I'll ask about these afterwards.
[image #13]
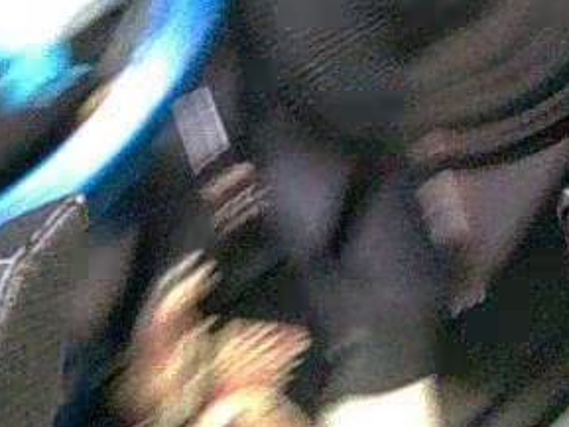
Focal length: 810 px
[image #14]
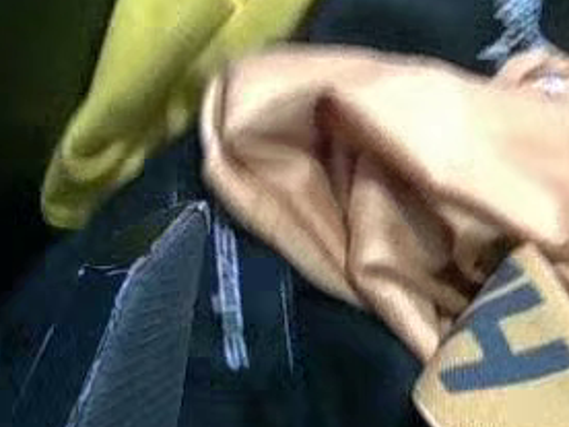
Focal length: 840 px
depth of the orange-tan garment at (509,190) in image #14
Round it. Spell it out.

Fifteen centimetres.

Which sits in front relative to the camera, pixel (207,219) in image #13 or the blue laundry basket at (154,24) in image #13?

The blue laundry basket at (154,24) in image #13.

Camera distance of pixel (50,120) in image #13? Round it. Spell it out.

Twenty-four centimetres.

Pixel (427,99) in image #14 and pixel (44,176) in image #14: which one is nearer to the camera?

Pixel (427,99) in image #14.

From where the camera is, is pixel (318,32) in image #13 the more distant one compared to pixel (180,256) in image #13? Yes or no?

Yes.

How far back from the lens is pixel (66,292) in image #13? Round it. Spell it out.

Ten centimetres.

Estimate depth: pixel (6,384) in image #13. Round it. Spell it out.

Eight centimetres.

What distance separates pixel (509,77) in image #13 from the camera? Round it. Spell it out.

Sixty-four centimetres.

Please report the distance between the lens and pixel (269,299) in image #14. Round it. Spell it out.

Fifteen centimetres.

